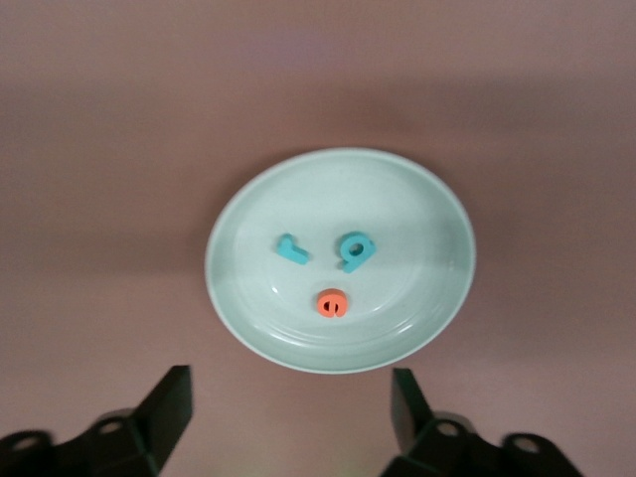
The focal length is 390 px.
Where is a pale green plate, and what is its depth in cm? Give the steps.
Pixel: (321, 196)
Edge pixels: (206, 260), (474, 260)
Span in the image = 474 − 206 = 268 px
Actual span ≈ 19.4 cm
Depth = focal length × actual span / span in the image = 390 × 19.4 / 268 = 28.2 cm
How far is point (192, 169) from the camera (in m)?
0.27
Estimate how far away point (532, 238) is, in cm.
30.4
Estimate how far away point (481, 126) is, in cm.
26.0
